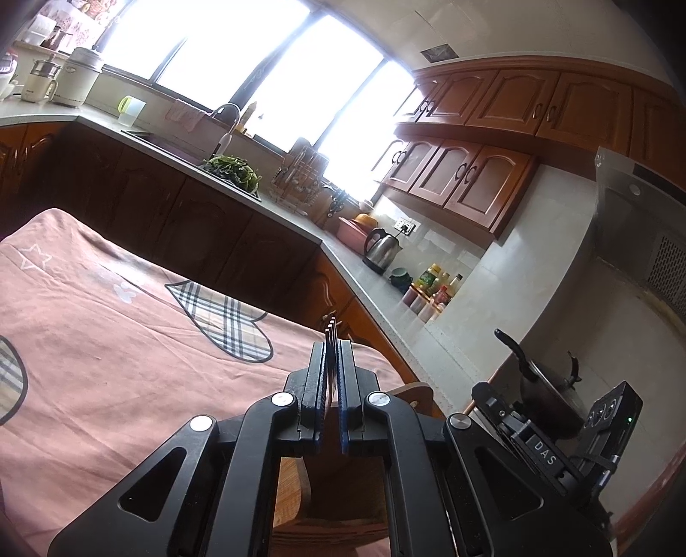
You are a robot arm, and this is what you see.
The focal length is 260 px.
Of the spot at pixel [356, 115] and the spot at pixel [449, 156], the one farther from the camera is the spot at pixel [356, 115].
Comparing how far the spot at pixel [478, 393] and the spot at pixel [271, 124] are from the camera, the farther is the spot at pixel [271, 124].
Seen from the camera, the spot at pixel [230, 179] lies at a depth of 1.18 meters.
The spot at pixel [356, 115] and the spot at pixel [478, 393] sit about 2.09 meters from each other.
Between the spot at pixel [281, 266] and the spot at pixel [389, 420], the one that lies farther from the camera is the spot at pixel [281, 266].
